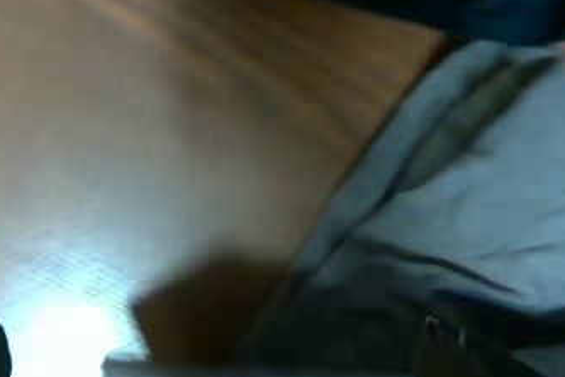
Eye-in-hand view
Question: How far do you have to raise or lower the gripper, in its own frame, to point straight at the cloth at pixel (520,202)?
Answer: down by 5.7 cm

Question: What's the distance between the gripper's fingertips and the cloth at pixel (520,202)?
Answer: 20.5 cm

